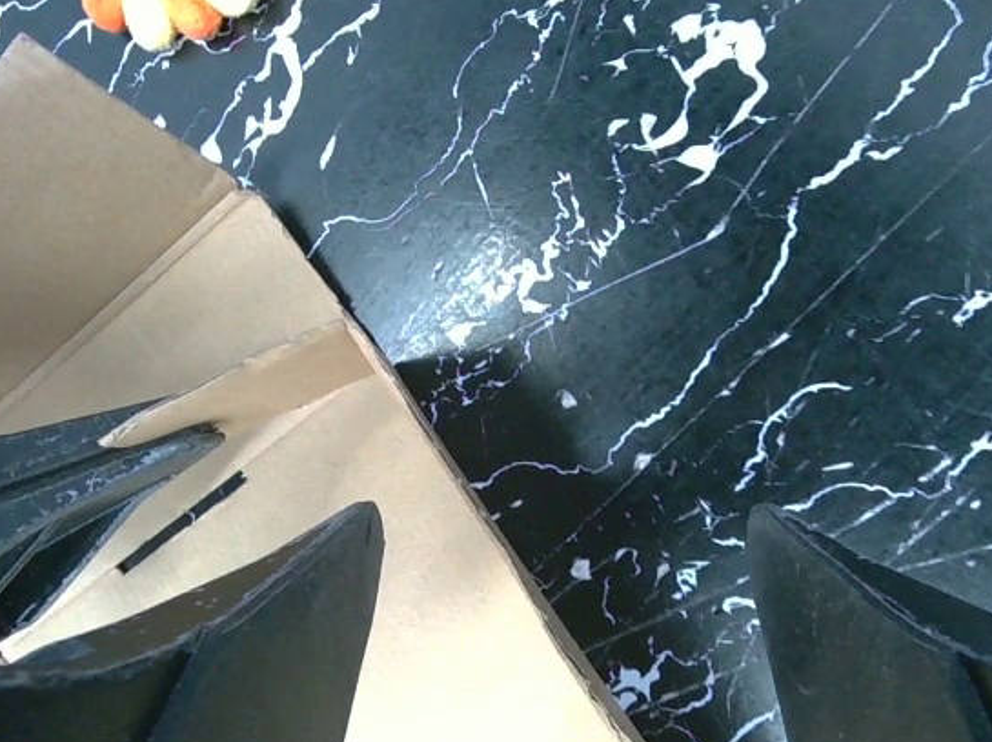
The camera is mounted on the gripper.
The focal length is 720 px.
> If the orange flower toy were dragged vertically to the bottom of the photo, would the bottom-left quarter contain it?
yes
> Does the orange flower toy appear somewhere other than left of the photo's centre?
no
